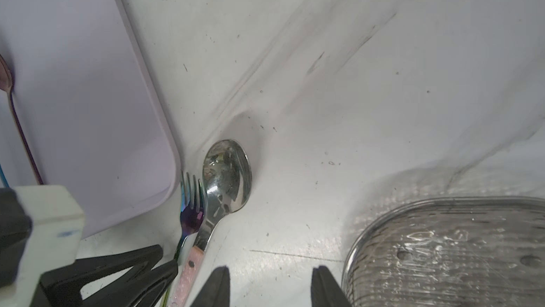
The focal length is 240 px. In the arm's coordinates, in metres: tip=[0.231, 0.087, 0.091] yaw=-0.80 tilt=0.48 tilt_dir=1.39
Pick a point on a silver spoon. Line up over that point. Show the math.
Silver spoon: pixel (227, 173)
Where the gripper would land: (305, 212)
Gap right in the picture ≈ -0.051 m
Gap up in the picture ≈ 0.028 m
Picture right, in the arm's axes = (cos(yaw), sin(yaw)) = (cos(-0.80), sin(-0.80)) = (0.697, -0.717)
Picture up, in the arm's axes = (-sin(yaw), cos(yaw)) = (0.717, 0.697)
Move = gap right × picture right + gap up × picture up = -0.051 × (0.697, -0.717) + 0.028 × (0.717, 0.697) = (-0.015, 0.056) m
Target = tip + move = (0.231, 0.087) + (-0.015, 0.056) = (0.216, 0.143) m
Length of the move = √((-0.015)² + 0.056²) = 0.058 m
Lined up before moving (within 0.02 m)? 0.058 ≥ 0.02, so no
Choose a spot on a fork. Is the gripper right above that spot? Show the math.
Fork: pixel (193, 205)
Where the gripper would land: (305, 212)
Gap right in the picture ≈ -0.086 m
Gap up in the picture ≈ 0.001 m
Picture right, in the arm's axes = (cos(yaw), sin(yaw)) = (cos(-0.80), sin(-0.80)) = (0.697, -0.717)
Picture up, in the arm's axes = (-sin(yaw), cos(yaw)) = (0.717, 0.697)
Move = gap right × picture right + gap up × picture up = -0.086 × (0.697, -0.717) + 0.001 × (0.717, 0.697) = (-0.059, 0.062) m
Target = tip + move = (0.231, 0.087) + (-0.059, 0.062) = (0.172, 0.149) m
Length of the move = √((-0.059)² + 0.062²) = 0.086 m
Lined up (within 0.02 m)? 0.086 ≥ 0.02, so no
